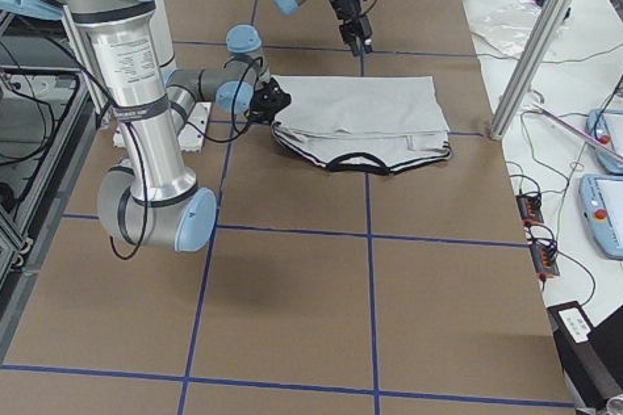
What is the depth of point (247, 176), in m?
1.354
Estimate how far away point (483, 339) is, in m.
1.075
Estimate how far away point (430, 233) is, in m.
1.246
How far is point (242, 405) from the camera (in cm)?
99.3
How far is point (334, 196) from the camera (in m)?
1.314
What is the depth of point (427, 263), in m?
1.191
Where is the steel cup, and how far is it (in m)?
(621, 409), 1.055 m
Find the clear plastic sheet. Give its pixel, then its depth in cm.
(509, 24), 197.2 cm
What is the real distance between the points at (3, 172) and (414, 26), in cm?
196.0
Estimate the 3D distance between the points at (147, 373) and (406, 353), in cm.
55.8
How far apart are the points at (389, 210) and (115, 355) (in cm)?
76.5
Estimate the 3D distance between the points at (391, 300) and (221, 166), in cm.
60.3
